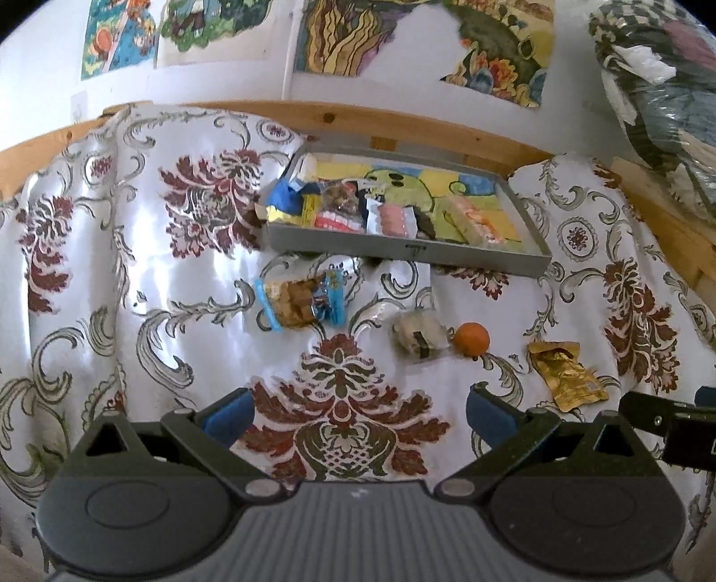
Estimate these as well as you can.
- the surface at (130, 314) z distance from camera: 22.0 cm.
- nearer to lens (the surface at (481, 135) / the surface at (502, 320)): The surface at (502, 320).
- the surface at (488, 460) or the surface at (453, 108) farther away: The surface at (453, 108).
- the surface at (584, 326) or the surface at (471, 184) farther away: The surface at (471, 184).
- the surface at (488, 460) → the surface at (502, 320) length: 32.9 cm.
